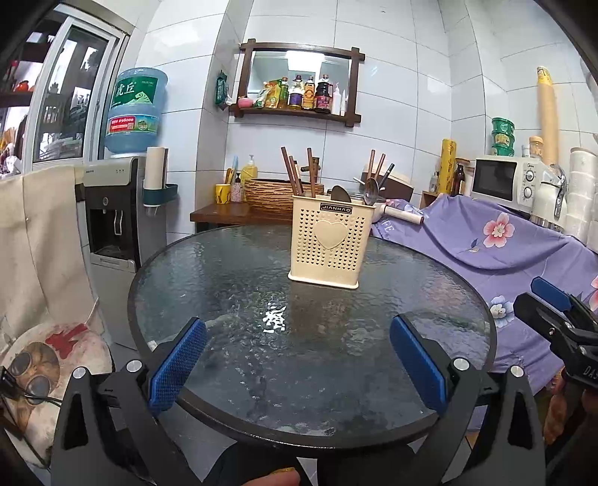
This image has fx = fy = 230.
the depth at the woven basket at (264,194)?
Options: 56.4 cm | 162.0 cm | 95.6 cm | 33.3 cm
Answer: 95.6 cm
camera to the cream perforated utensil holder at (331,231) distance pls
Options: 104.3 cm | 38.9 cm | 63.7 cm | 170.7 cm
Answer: 38.9 cm
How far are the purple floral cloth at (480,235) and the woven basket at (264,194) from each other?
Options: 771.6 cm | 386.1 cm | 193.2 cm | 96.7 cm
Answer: 96.7 cm
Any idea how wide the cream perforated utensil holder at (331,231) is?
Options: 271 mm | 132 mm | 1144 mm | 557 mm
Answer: 132 mm
